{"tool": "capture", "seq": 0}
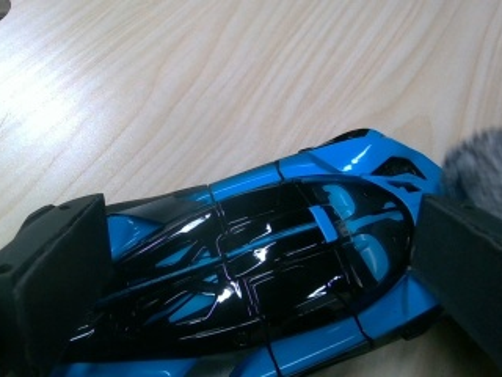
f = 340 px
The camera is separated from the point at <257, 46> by 7.6 inches.
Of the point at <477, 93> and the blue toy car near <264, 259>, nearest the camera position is the blue toy car near <264, 259>.
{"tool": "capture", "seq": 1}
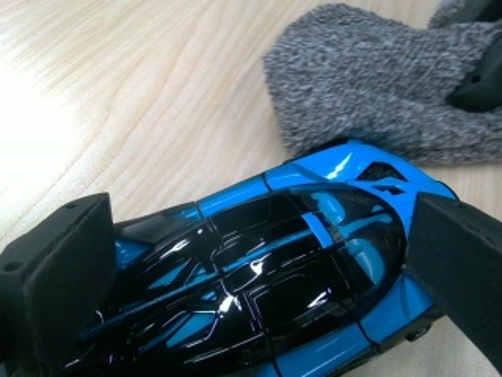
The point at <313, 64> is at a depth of 5.6 inches.
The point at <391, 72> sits 5.5 inches from the camera.
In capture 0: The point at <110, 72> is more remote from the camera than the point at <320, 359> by 3.7 inches.
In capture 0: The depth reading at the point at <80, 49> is 7.5 inches.
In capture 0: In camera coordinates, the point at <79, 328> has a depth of 2.9 inches.
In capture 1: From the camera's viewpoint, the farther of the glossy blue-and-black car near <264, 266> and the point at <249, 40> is the point at <249, 40>.
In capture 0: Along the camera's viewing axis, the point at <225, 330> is 3.3 inches out.
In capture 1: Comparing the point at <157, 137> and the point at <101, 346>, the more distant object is the point at <157, 137>.
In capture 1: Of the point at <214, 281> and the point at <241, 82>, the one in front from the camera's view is the point at <214, 281>.
